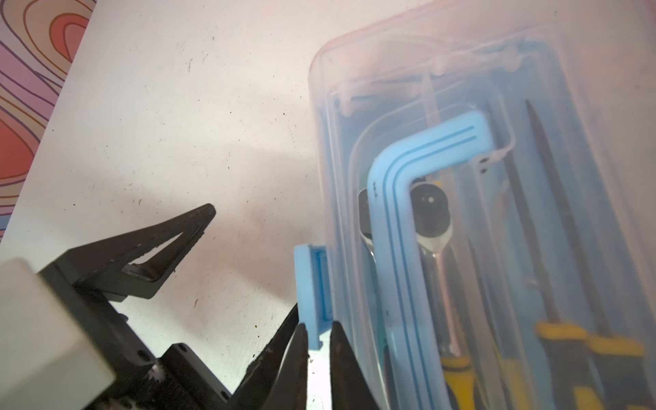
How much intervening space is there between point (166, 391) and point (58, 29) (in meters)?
0.694

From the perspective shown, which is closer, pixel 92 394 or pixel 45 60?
pixel 92 394

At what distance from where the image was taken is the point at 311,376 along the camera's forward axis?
21.5 cm

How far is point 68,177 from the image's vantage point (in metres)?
0.384

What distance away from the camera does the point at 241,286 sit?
25.3 cm

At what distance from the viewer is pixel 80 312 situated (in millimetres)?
108

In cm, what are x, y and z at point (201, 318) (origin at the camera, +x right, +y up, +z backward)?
(-13.0, -12.2, -26.1)

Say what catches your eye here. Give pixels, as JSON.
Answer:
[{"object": "ratchet", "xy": [431, 219]}, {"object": "blue latch", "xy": [312, 284]}]

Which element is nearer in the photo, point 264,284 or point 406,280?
point 406,280

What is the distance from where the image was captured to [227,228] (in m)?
0.272

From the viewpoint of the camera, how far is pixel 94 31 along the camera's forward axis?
443 mm

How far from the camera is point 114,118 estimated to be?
0.374 meters

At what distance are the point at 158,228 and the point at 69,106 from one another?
19.19 inches

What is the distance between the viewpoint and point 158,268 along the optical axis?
163 mm

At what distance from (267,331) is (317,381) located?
0.212ft

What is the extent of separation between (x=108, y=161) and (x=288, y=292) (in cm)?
35.4

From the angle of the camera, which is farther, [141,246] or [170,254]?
[170,254]

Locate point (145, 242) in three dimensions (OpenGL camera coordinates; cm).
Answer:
(-10.0, -2.1, -13.6)
